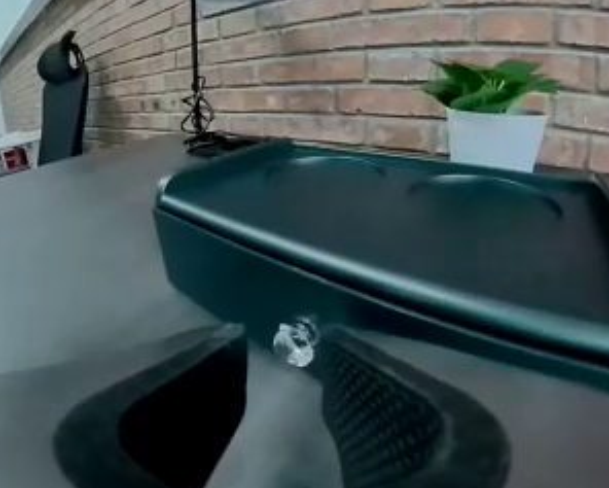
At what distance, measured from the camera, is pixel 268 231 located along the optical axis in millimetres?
142

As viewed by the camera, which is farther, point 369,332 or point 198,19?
point 198,19

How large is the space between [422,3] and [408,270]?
0.501 metres

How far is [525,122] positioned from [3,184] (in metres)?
0.849

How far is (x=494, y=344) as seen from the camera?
93 mm

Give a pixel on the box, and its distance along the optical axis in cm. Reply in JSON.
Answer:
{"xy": [443, 241], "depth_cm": 12.7}

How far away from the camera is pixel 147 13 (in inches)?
27.73

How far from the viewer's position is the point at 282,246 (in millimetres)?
135

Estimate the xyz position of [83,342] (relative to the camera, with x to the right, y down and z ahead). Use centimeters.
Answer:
(-13.7, 6.9, 17.3)

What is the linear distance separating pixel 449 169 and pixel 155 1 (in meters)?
0.960

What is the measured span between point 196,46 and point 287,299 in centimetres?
56.4

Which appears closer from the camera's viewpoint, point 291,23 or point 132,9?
point 291,23

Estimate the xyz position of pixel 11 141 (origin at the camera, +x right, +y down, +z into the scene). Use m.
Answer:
(-1.438, -0.431, 1.096)

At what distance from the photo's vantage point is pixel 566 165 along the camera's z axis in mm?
401

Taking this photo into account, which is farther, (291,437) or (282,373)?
(282,373)

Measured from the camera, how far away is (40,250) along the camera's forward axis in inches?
10.26

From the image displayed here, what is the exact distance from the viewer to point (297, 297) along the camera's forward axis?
139 mm

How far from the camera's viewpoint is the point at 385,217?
14.9 cm
